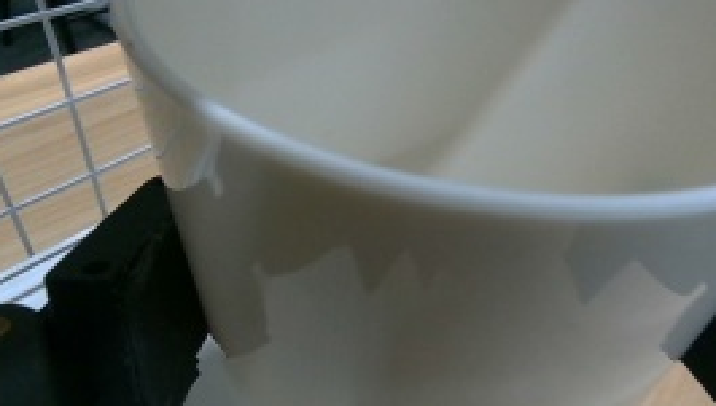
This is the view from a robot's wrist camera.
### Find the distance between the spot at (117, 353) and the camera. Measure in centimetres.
7.3

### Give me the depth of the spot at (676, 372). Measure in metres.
0.177

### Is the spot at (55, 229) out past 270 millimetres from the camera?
Nope

